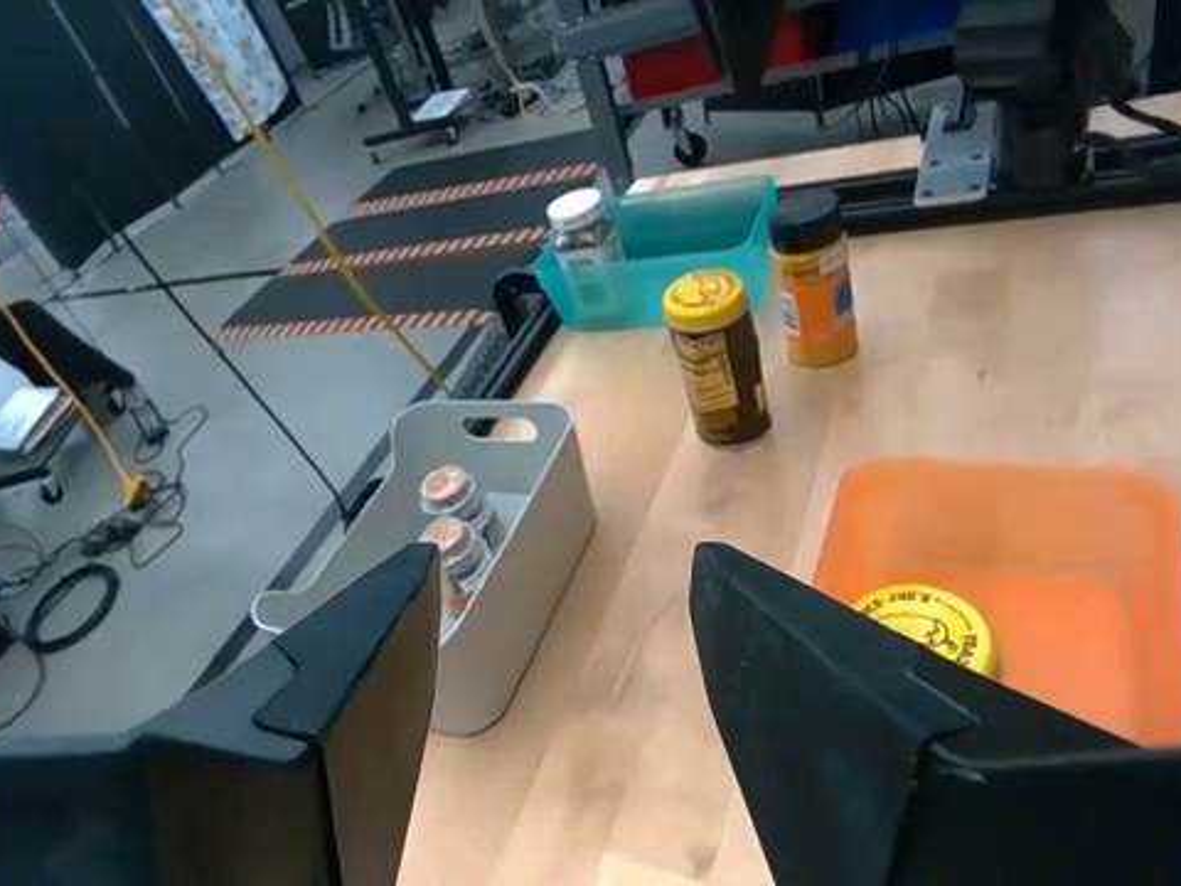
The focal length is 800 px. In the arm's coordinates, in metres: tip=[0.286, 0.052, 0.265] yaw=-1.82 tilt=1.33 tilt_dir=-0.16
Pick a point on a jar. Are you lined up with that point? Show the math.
Jar: at (712, 331)
Where the gripper would land, going straight down: below the image
Error right in the image ~ 0.069 m
Error up in the image ~ 0.349 m
Image right, in the arm's axes = (cos(yaw), sin(yaw)) = (cos(-1.82), sin(-1.82)) = (-0.247, -0.969)
Image up, in the arm's axes = (-sin(yaw), cos(yaw)) = (0.969, -0.247)
Move = error right * image right + error up * image up = 0.069 * (-0.247, -0.969) + 0.349 * (0.969, -0.247) = (0.321, -0.153) m
New position = tip + move = (0.286, 0.052) + (0.321, -0.153) = (0.607, -0.101) m
Length of the move = sqrt(0.321**2 + (-0.153)**2) = 0.356 m
Lined up (within 0.02 m)? 0.356 >= 0.02, so no
